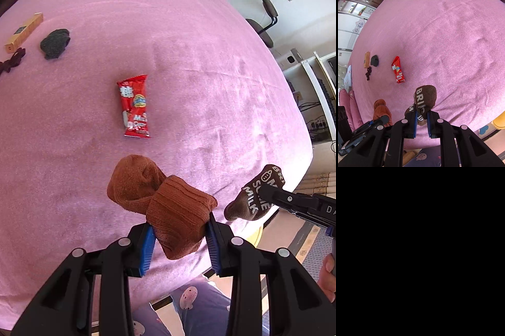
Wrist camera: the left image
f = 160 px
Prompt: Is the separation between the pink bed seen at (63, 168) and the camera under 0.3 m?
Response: Yes.

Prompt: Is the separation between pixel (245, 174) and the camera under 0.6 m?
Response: Yes.

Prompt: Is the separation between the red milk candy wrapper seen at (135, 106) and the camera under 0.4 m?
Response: Yes.

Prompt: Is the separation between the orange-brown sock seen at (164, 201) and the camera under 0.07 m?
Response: No.

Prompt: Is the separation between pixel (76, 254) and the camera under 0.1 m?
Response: Yes.

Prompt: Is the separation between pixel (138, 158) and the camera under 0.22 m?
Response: Yes.

